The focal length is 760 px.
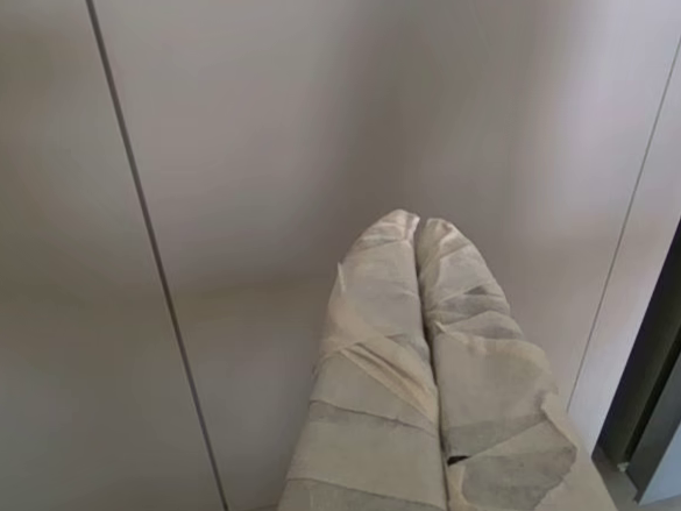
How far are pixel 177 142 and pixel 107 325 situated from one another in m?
0.193

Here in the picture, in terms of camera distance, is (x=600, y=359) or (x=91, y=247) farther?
(x=600, y=359)

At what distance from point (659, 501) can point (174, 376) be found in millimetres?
737

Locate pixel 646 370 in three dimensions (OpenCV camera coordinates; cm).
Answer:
(37.9, 14.3, 95.3)

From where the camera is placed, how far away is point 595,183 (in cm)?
70.5

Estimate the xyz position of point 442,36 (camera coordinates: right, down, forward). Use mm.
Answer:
(72, -157, 557)

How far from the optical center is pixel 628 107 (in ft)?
2.142

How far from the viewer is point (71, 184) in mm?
555

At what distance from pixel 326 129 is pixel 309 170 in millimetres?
38

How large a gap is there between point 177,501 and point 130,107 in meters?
0.520

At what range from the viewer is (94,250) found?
600 millimetres

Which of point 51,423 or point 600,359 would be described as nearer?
point 51,423

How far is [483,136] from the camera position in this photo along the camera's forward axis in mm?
631

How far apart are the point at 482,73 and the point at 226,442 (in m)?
0.475

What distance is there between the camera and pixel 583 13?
576mm

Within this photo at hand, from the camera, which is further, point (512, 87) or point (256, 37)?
point (512, 87)

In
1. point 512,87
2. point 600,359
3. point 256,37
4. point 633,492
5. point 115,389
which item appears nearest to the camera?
point 256,37

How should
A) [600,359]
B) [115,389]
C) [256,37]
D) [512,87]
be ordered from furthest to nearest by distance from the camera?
1. [600,359]
2. [115,389]
3. [512,87]
4. [256,37]

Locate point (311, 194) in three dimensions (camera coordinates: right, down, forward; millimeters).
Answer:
(-26, -49, 623)

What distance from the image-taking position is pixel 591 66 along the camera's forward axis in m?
0.613

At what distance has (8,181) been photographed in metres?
0.539

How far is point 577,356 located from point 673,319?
11.5 cm

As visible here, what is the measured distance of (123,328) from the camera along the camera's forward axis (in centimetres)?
66.6
